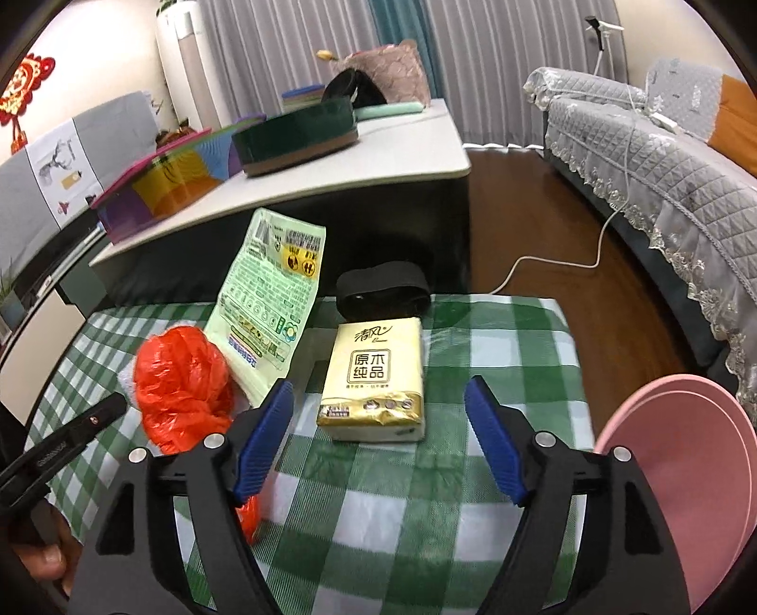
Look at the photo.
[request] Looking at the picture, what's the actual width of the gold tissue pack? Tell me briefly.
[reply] Width-wise, the gold tissue pack comes in at 2.1in.
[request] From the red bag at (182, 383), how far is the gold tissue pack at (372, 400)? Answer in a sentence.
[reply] As the crow flies, the red bag at (182, 383) to the gold tissue pack at (372, 400) is 4.1in.
